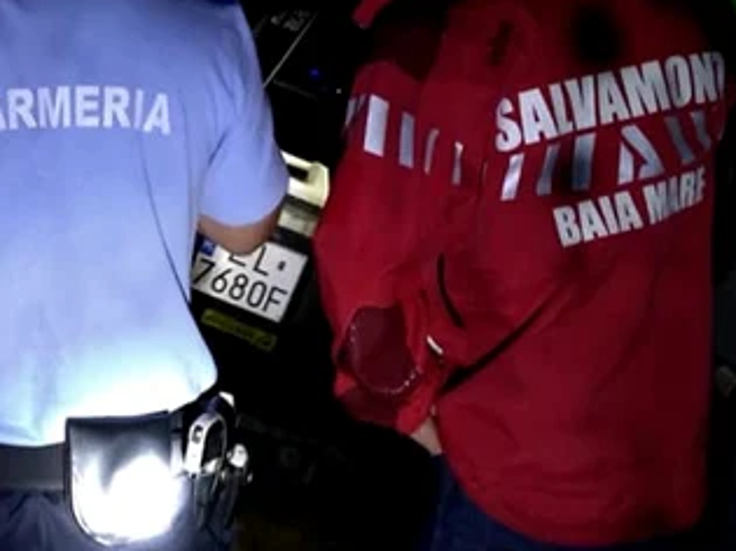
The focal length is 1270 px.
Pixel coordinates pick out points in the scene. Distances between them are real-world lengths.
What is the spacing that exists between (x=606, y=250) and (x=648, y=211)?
0.11 meters

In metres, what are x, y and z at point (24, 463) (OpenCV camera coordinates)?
(-0.56, 0.31, 2.08)

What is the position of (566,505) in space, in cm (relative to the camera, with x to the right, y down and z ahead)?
(35, 41, 243)

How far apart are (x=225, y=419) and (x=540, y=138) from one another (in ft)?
2.40

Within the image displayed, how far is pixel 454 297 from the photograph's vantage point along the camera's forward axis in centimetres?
238

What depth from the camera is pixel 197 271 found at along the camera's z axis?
3.76 metres

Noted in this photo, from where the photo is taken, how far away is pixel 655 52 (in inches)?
90.8

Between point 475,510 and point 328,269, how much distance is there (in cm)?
55

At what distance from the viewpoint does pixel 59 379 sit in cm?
205

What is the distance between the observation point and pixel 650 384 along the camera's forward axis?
243 centimetres

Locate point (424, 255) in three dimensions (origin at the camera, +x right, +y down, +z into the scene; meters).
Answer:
(0.10, -0.04, 2.30)

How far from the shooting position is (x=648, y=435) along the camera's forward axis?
2455mm

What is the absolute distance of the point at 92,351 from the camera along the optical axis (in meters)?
2.06

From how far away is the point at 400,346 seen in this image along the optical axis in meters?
2.38

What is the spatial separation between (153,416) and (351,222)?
0.48m

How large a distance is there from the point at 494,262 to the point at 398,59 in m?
0.39

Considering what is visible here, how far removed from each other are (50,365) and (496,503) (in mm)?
890

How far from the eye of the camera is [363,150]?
7.22 feet
